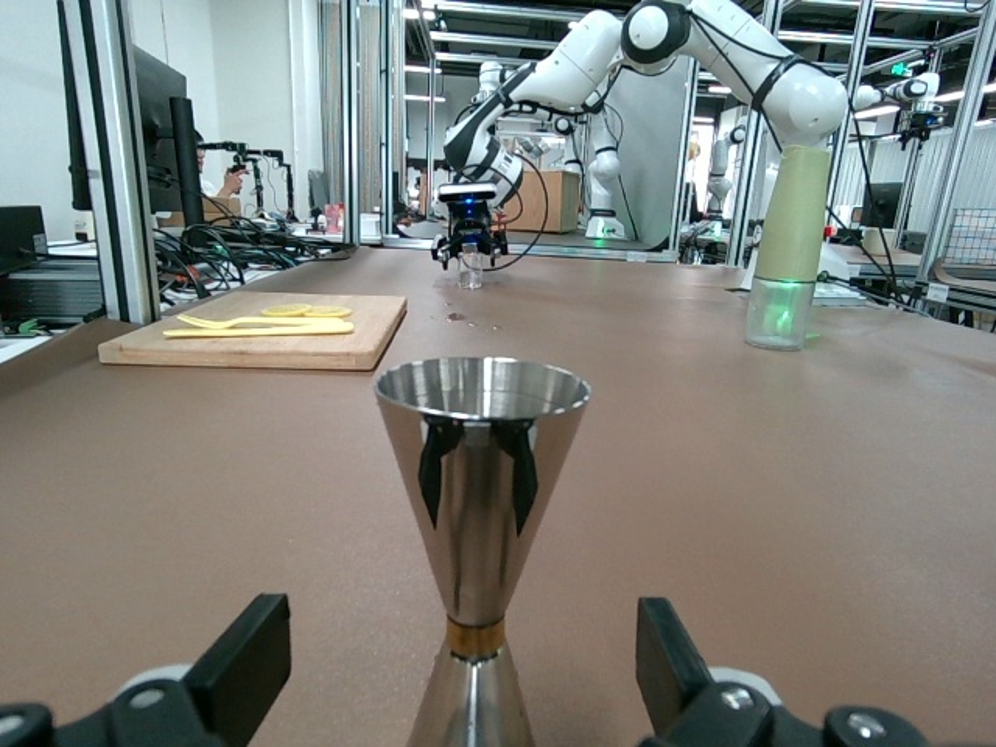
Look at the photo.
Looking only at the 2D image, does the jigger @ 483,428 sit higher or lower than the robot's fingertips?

higher

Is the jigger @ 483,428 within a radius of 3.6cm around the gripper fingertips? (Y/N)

N

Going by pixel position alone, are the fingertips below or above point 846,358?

below

